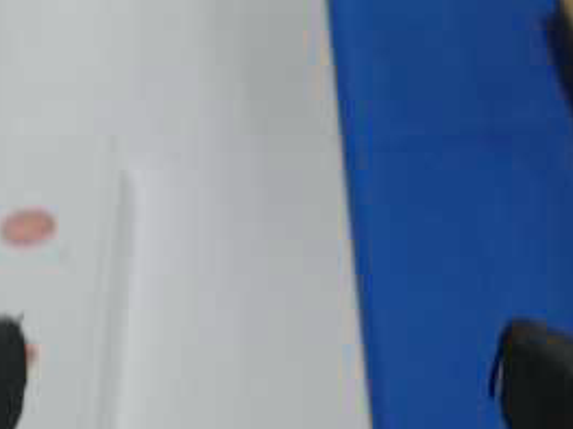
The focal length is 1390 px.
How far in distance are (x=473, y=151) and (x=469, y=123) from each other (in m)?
0.017

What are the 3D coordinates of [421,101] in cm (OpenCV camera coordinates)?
(5.3, -4.4, 54.8)

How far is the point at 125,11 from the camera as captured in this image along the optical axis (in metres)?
0.609

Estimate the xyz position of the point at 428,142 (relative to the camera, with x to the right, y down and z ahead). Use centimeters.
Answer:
(5.3, -2.7, 52.9)

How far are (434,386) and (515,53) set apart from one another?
0.179 metres

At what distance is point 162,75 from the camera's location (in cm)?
57.2

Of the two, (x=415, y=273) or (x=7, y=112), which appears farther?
(x=7, y=112)

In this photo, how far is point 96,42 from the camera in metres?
0.593

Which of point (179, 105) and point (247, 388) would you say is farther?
point (179, 105)

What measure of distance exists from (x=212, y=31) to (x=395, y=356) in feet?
0.652

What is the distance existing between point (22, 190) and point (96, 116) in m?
0.069

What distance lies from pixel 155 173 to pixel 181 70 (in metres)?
0.064

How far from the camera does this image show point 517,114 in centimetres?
53.7

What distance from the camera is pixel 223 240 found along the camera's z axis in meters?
0.495

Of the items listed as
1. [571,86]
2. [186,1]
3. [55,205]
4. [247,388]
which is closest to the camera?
[247,388]

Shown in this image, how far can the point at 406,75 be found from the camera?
0.561 m

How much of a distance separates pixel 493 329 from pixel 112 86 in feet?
0.660

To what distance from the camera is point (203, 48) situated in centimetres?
58.3

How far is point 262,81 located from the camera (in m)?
0.563

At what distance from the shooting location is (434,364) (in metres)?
0.446

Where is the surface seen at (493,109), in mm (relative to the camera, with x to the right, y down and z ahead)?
(80, -40, 541)

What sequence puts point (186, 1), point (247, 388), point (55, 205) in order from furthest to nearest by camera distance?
point (186, 1), point (55, 205), point (247, 388)
